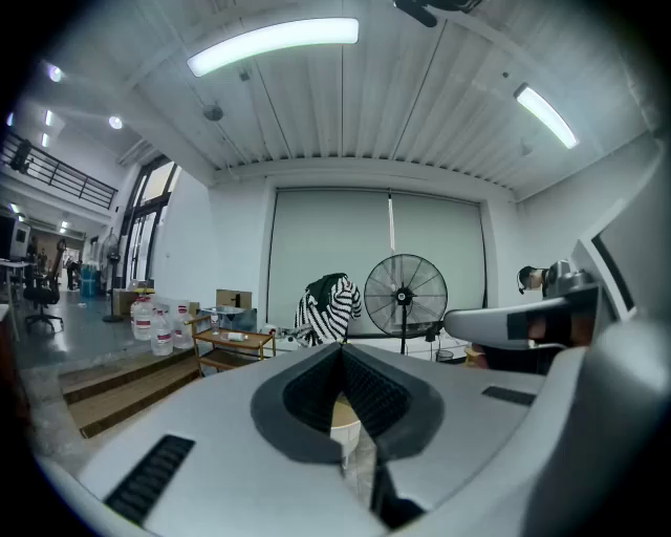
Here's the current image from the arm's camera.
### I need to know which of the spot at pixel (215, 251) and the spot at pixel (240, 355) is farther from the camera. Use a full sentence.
Of the spot at pixel (215, 251) and the spot at pixel (240, 355), the more remote from the camera is the spot at pixel (215, 251).

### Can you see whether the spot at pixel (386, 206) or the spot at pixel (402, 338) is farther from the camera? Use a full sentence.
Of the spot at pixel (386, 206) and the spot at pixel (402, 338), the more distant from the viewpoint is the spot at pixel (386, 206).

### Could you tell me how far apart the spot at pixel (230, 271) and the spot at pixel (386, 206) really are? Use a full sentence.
The Euclidean distance from the spot at pixel (230, 271) to the spot at pixel (386, 206) measures 7.8ft.

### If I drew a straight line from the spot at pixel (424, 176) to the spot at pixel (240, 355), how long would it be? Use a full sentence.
The direct distance between the spot at pixel (424, 176) and the spot at pixel (240, 355) works out to 10.3ft.

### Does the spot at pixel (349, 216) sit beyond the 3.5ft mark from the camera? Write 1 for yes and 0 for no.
1

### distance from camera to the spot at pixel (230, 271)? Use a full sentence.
In this image, the depth of the spot at pixel (230, 271) is roughly 6.2ft.

